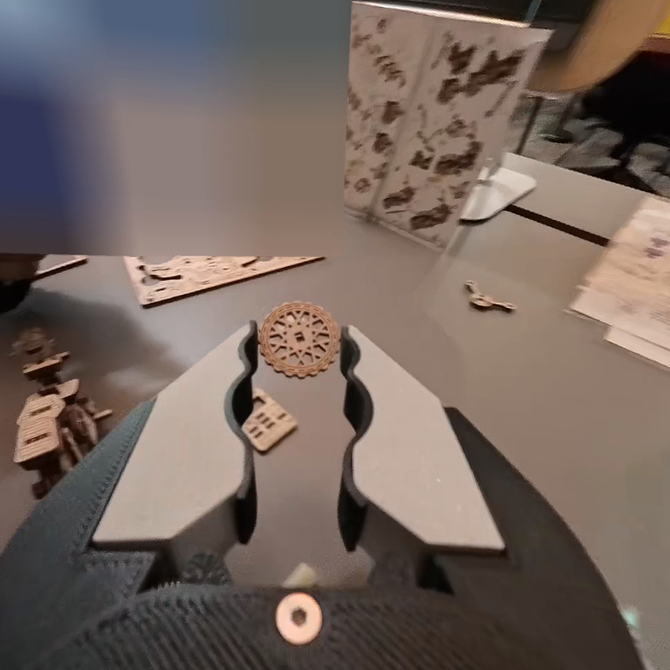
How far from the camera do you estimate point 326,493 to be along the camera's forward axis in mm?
189

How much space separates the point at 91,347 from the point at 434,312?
256mm

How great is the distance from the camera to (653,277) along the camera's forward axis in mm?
363

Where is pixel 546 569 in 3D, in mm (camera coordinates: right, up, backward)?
(33, -38, -60)

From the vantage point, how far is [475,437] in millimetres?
86

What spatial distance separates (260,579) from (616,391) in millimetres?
249

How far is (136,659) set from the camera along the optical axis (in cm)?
4.1

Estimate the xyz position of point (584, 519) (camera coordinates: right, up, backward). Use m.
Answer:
(0.124, -0.093, -0.193)

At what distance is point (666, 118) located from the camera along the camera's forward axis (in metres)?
1.783

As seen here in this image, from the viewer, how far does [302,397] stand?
0.232 meters

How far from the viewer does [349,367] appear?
4.98 inches

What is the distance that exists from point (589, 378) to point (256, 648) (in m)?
0.286

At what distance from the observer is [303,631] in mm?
50

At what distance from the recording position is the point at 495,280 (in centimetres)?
34.4

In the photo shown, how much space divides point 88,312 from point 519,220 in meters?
0.426

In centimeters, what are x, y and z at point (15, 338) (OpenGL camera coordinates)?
(-23.0, -0.3, -24.7)

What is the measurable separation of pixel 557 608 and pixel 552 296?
32.2 cm

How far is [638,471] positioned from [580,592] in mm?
208
